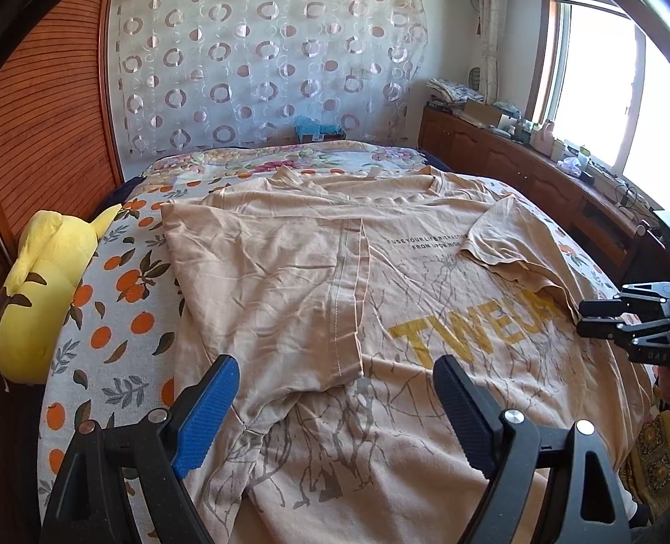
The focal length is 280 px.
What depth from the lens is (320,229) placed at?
0.854 feet

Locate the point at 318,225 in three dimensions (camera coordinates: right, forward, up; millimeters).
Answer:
(-15, 266, 45)

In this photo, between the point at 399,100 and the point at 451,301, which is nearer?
the point at 451,301

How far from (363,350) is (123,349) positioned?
167mm

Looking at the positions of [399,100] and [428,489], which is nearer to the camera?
[428,489]

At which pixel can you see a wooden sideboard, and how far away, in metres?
[523,164], 1.226 metres

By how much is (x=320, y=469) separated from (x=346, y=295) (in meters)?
0.113

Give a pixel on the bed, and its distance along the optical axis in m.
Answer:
(116, 290), 0.186 m

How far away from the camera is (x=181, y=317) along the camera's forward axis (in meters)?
0.177

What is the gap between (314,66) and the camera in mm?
1549

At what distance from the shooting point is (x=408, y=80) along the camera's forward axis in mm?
1716

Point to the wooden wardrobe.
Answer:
[48, 119]

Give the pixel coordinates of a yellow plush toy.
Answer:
(38,290)

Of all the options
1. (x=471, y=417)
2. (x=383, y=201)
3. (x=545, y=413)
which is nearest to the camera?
(x=471, y=417)

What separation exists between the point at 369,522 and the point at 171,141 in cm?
216.2

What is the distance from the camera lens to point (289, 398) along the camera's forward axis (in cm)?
13.7

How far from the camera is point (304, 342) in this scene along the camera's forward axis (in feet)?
0.520

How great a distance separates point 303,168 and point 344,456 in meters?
1.068

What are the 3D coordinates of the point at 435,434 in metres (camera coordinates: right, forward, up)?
(0.056, 0.129, -0.089)

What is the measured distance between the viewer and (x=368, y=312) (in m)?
0.195

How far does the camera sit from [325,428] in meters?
0.128

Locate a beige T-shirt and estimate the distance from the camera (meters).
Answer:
(410, 309), 0.200 meters
